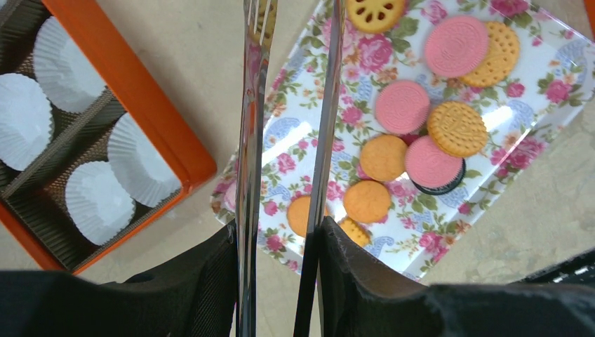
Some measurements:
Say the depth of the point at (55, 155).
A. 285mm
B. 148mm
A
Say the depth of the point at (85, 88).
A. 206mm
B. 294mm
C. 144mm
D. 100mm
B
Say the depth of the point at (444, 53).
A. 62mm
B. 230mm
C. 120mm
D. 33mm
B
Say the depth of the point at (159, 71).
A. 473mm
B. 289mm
B
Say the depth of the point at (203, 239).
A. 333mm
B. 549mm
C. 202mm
A
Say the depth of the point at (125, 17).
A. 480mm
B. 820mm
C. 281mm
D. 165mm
C
